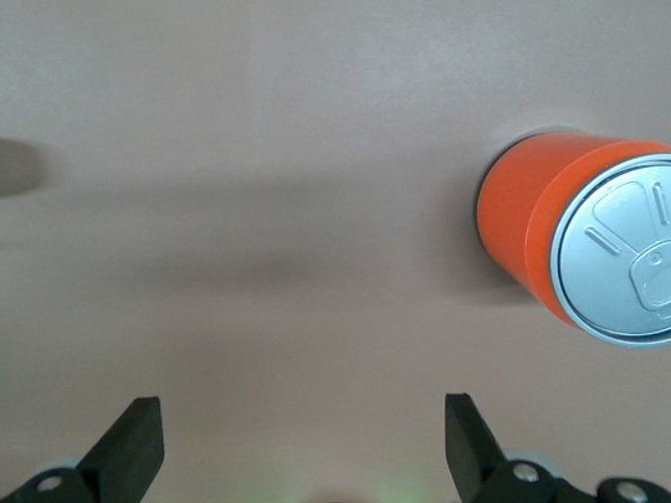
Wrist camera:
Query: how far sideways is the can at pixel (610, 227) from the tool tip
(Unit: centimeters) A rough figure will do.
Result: Right by 24 cm.
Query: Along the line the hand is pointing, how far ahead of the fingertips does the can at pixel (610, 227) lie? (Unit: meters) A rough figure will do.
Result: 0.23 m.
